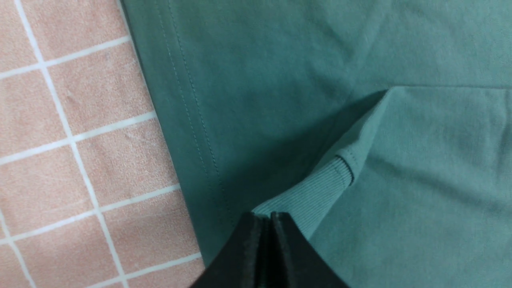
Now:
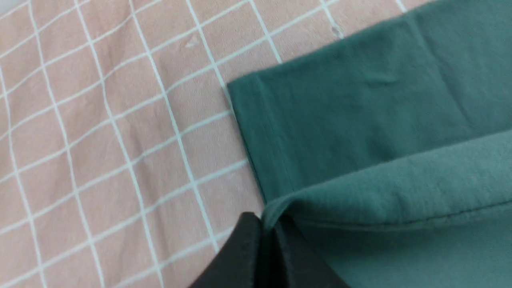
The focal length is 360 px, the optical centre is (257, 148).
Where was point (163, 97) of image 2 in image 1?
out of view
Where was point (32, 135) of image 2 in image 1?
out of view
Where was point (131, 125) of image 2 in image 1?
out of view
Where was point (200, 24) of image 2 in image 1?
out of view
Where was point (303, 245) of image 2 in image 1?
on the gripper
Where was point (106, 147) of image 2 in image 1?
out of view
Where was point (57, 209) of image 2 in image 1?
out of view
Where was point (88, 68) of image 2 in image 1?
out of view
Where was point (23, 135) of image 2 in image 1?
out of view
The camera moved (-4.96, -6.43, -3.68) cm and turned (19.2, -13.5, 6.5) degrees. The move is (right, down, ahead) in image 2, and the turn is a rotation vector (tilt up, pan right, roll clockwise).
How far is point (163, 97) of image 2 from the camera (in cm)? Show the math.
Match in image 1: out of view, so can't triangulate
Depth by eye ≈ 28.2 cm
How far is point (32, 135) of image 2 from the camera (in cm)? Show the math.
Match in image 1: out of view, so can't triangulate
Depth by eye ≈ 30.6 cm
